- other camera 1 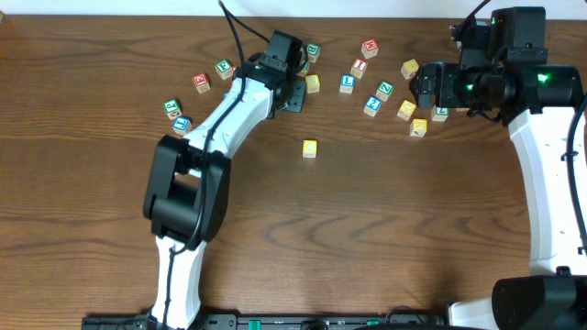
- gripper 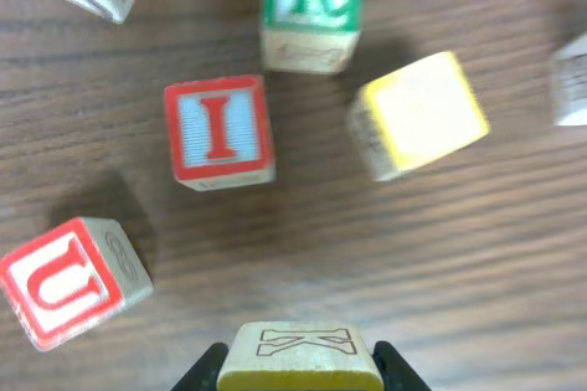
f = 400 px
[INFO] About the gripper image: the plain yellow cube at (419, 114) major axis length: 4.3cm
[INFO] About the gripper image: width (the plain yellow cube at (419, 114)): 3.0cm
